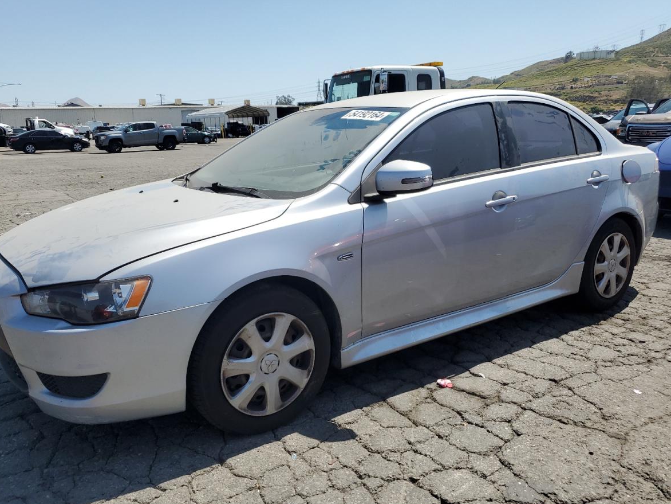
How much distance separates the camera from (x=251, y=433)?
8.88ft

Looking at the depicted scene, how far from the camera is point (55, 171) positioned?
59.3 ft

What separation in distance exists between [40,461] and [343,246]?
5.68 feet

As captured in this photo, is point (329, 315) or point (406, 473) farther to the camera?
point (329, 315)

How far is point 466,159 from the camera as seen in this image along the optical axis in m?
3.43

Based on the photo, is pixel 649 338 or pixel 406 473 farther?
pixel 649 338

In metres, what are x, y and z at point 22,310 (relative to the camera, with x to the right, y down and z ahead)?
(-1.35, 0.25, 2.42)

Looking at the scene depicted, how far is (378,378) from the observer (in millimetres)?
3353

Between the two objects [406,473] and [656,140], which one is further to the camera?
[656,140]

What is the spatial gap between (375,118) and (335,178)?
60cm

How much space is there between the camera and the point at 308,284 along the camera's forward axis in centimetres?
278

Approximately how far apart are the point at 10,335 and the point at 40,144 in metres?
33.2

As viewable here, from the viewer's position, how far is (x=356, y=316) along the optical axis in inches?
115

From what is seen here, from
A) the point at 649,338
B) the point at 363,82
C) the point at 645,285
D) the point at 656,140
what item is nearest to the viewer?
the point at 649,338

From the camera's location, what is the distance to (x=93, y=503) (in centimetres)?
227

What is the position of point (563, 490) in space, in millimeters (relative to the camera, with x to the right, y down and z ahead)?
(941, 982, 2308)

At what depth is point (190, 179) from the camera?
3.76 metres

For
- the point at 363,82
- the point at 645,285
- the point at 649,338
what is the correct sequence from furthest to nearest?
the point at 363,82
the point at 645,285
the point at 649,338

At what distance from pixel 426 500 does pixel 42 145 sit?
1351 inches

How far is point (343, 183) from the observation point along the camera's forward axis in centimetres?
294

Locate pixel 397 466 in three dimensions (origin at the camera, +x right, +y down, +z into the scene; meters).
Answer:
(0.28, 0.95, 2.49)

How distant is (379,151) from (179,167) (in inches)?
696

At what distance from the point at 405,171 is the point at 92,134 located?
5798cm
